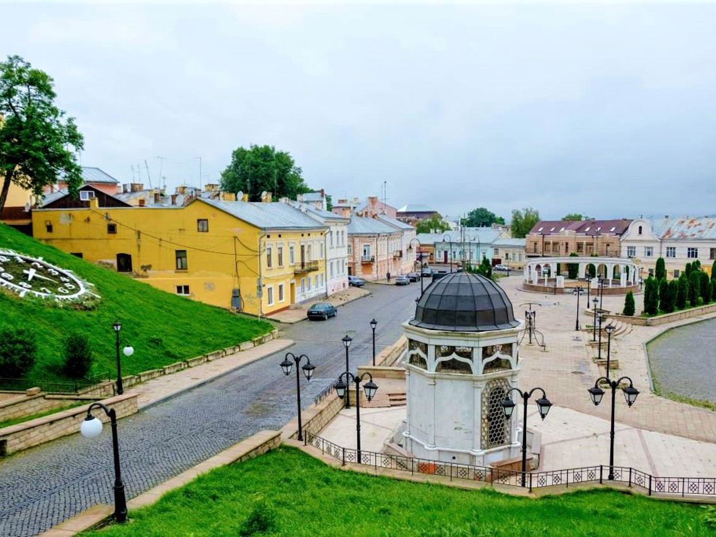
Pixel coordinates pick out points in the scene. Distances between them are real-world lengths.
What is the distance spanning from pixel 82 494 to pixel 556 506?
34.0 ft

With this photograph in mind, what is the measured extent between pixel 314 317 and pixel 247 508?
2776 centimetres

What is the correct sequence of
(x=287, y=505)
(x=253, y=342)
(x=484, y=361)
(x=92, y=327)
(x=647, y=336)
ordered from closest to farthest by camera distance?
(x=287, y=505), (x=484, y=361), (x=92, y=327), (x=253, y=342), (x=647, y=336)

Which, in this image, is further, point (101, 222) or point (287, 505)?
point (101, 222)

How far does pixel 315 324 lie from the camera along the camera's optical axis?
3707cm

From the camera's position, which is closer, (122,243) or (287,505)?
(287,505)

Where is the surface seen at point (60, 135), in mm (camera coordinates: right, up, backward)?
(-18159, 8098, -32842)

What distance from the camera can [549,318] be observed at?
138ft

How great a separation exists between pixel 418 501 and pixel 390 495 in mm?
690

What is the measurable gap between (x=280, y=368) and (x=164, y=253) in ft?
57.8

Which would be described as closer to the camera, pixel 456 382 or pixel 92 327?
pixel 456 382

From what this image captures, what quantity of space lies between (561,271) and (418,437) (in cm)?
6354

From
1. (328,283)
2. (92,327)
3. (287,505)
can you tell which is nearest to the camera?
(287,505)

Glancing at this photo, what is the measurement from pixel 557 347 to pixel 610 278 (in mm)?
31595

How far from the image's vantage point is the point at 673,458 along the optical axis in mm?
15933

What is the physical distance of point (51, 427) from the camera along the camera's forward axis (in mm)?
15368

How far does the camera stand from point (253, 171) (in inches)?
2781

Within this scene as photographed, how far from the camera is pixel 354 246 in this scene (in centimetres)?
6437

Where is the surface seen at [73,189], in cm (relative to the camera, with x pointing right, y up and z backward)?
(-1801, 499, -3409)

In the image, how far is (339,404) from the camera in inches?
779

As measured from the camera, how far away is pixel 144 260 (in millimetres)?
38305

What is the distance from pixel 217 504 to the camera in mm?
10936

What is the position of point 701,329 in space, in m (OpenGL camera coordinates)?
(24.00, -4.28, -38.03)
